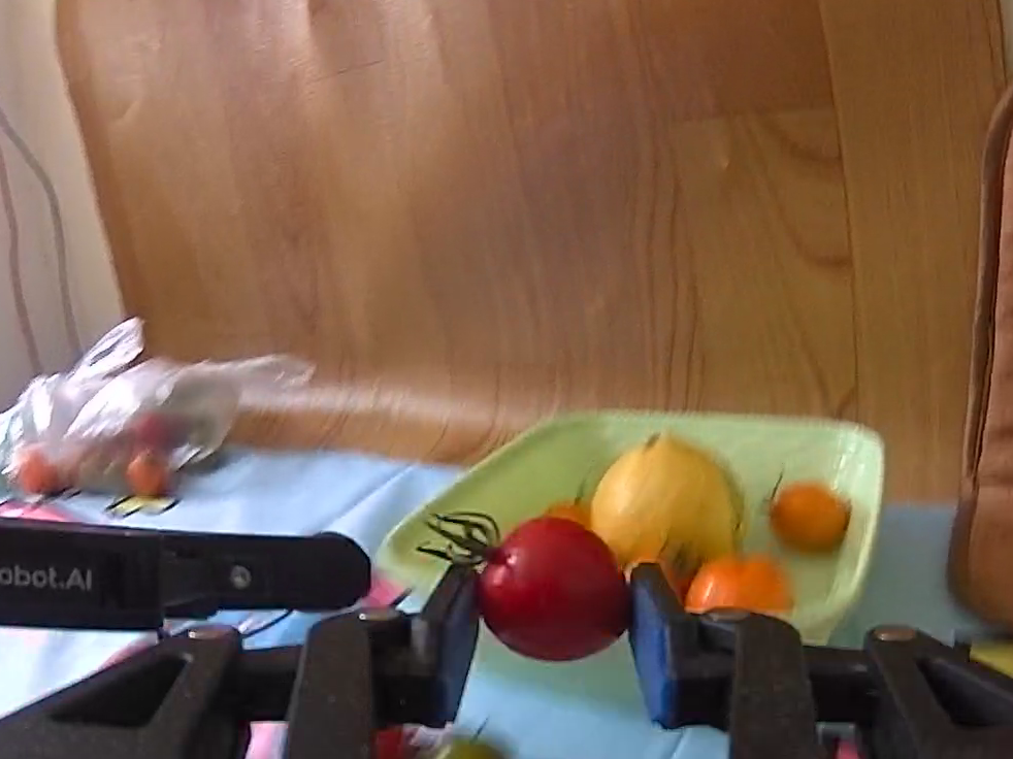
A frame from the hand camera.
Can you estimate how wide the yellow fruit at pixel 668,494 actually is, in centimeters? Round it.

About 6 cm across.

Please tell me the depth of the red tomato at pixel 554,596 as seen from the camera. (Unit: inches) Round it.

The depth is 5 in.

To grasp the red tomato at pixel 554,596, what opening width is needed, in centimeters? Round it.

3 cm wide.

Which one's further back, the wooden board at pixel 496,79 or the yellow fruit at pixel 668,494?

My answer is the wooden board.

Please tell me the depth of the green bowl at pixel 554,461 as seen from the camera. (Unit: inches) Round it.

Approximately 15 in.

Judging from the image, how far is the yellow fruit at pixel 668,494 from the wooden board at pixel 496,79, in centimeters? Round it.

I'd say 26 cm.

